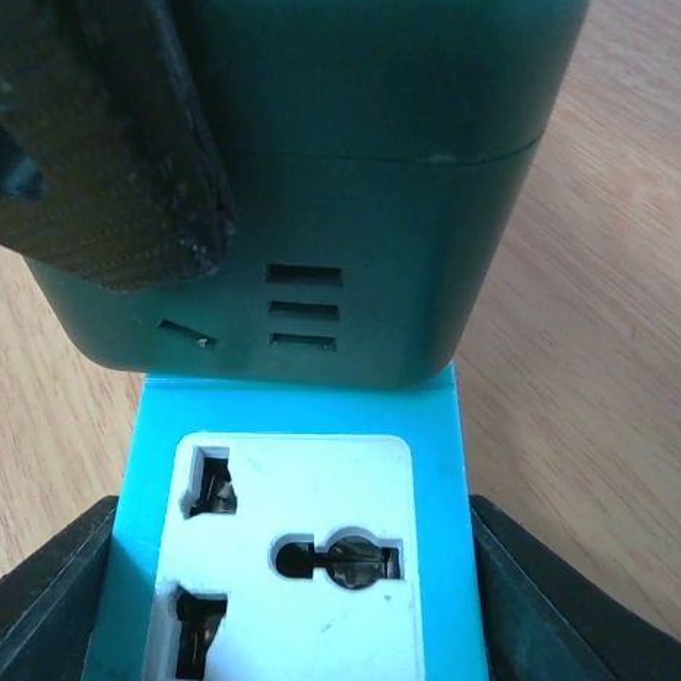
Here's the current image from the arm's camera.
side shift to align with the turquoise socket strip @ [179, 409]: 17 mm left
